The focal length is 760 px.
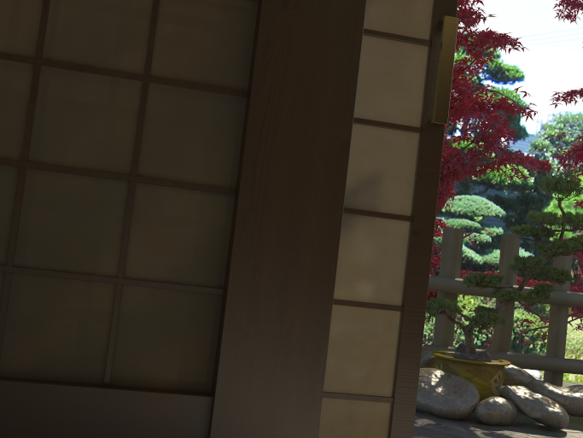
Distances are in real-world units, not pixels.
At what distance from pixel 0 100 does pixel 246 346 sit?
2.70ft

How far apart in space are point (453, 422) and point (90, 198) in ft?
7.99

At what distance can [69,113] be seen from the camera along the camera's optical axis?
1.84 m

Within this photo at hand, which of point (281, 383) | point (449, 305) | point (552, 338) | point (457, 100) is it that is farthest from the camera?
point (457, 100)

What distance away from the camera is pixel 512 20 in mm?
8789

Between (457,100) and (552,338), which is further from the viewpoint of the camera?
(457,100)

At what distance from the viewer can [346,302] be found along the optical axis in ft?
6.73

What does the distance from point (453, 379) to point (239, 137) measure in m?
2.44

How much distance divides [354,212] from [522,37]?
24.5 feet

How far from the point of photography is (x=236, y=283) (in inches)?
70.9

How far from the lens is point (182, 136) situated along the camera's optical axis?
189 centimetres

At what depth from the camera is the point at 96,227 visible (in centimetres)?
184

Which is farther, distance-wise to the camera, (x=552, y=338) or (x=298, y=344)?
(x=552, y=338)

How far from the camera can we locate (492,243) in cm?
863

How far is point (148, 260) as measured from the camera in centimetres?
186

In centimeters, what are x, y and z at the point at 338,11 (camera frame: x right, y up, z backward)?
(12, 51, -187)

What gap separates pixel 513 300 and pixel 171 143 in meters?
2.82

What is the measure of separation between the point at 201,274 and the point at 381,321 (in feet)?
1.73

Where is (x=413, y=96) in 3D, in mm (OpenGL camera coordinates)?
(343, 345, -2115)

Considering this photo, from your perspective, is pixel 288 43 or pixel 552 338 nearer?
pixel 288 43

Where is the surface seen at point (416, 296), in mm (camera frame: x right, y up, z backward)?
(344, -214, -2080)

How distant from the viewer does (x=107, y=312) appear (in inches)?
72.4

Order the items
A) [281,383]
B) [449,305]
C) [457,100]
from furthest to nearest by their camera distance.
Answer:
[457,100], [449,305], [281,383]
